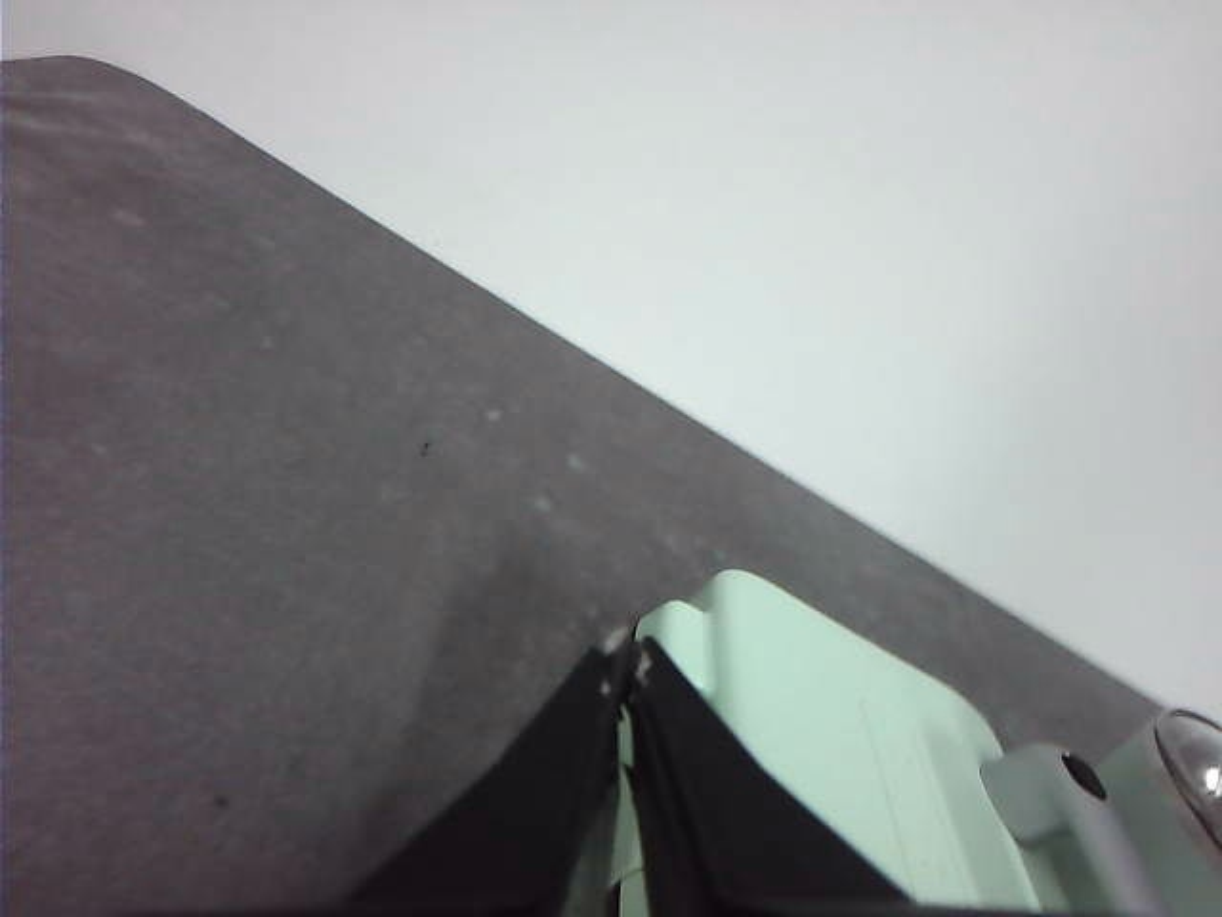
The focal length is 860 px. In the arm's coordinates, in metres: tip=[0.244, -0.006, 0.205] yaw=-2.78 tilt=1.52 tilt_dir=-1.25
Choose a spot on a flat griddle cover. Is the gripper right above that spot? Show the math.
Flat griddle cover: at (829, 736)
Spot straight below the gripper: below the image
Offset right in the image ≈ 0.148 m
Offset up in the image ≈ 0.147 m
Image right, in the arm's axes = (cos(yaw), sin(yaw)) = (cos(-2.78), sin(-2.78)) = (-0.935, -0.354)
Image up, in the arm's axes = (-sin(yaw), cos(yaw)) = (0.354, -0.935)
Move = offset right × image right + offset up × image up = 0.148 × (-0.935, -0.354) + 0.147 × (0.354, -0.935) = (-0.086, -0.190) m
Target = tip + move = (0.244, -0.006) + (-0.086, -0.190) = (0.158, -0.196) m
Distance to move = √((-0.086)² + (-0.190)²) = 0.209 m
Lined up (within 0.02 m)? 0.209 ≥ 0.02, so no
